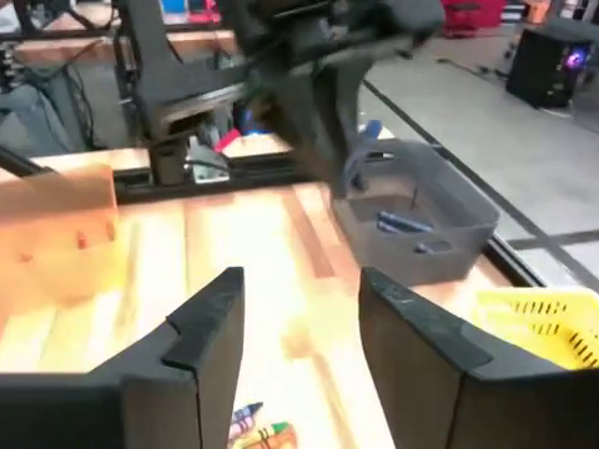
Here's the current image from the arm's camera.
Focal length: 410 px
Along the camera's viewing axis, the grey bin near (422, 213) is 56.7 cm out.
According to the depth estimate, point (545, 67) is 308.8 cm from the camera.
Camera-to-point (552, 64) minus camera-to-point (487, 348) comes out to 296.5 cm.
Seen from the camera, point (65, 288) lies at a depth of 40.8 cm.
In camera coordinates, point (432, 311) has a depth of 8.2 cm.
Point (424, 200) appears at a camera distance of 58.0 cm.
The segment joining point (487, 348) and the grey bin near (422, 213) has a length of 51.8 cm.
